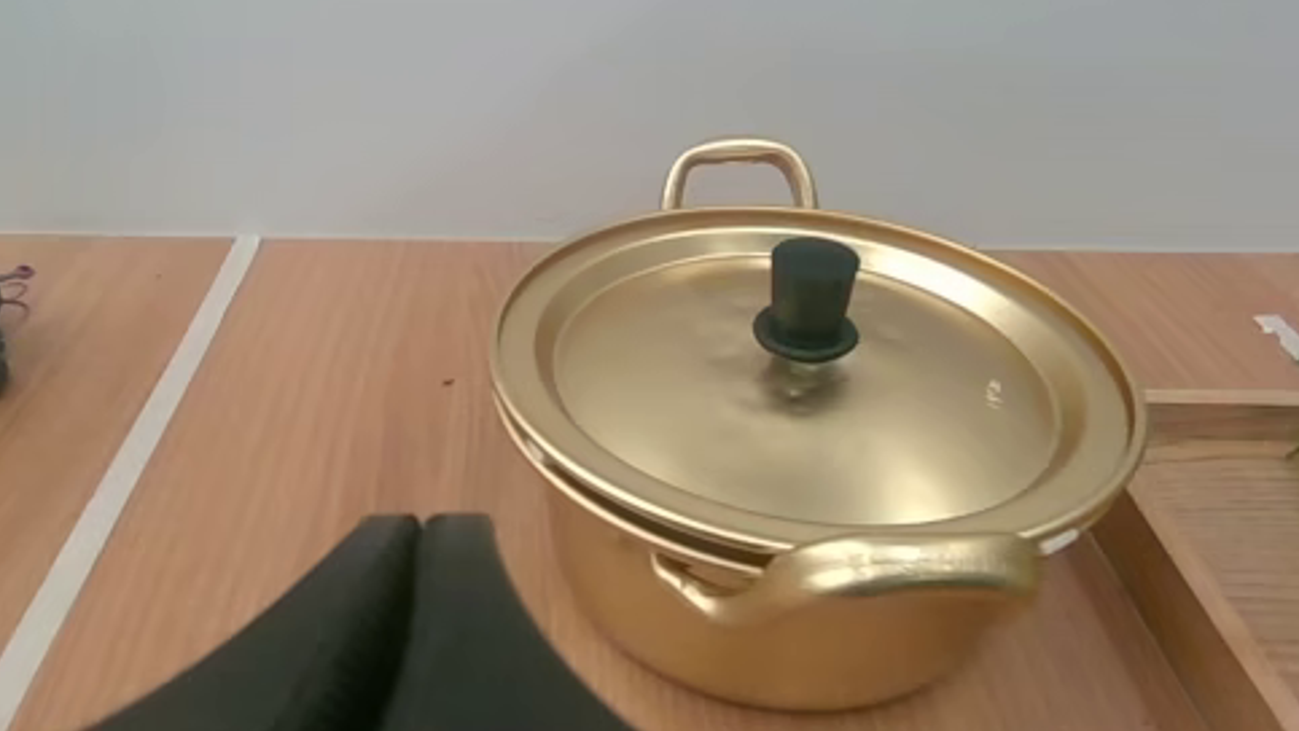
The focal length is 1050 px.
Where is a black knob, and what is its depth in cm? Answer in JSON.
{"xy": [805, 296], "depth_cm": 26.9}
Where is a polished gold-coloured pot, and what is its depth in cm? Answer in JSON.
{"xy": [821, 622], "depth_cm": 23.5}
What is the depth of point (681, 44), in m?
0.446
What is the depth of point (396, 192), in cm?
48.6
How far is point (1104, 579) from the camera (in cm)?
31.5
